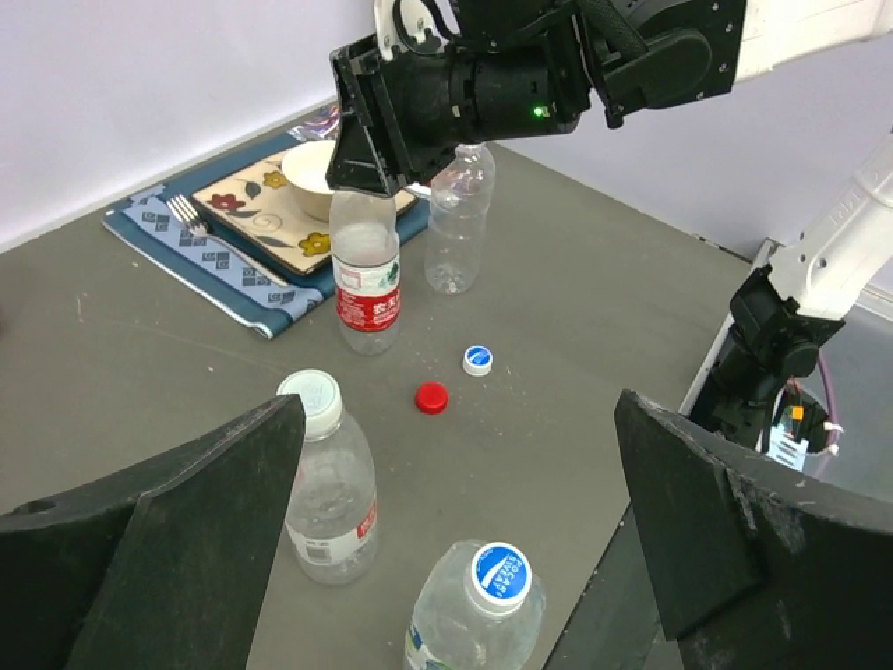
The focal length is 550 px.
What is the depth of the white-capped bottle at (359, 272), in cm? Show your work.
Physical size ~ 6.1 cm
Opposite edges: (334, 274), (400, 270)
Size in pixels = sqrt((400 - 334)**2 + (274 - 270)**2) = 66 px
Depth = focal length * physical size / size in pixels = 550 * 6.1 / 66 = 50.8 cm
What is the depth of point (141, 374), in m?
0.529
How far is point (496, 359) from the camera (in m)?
0.595
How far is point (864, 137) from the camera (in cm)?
66.0
